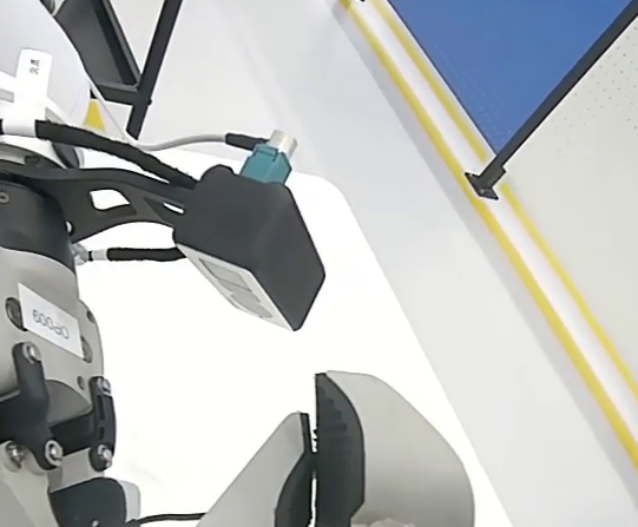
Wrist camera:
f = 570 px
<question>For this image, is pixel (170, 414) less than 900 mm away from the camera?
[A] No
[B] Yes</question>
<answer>B</answer>
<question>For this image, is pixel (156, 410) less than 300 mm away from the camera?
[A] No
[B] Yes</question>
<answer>A</answer>
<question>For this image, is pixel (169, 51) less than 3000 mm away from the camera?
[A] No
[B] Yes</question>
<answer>B</answer>
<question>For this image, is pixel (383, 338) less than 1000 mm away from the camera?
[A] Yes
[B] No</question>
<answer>A</answer>
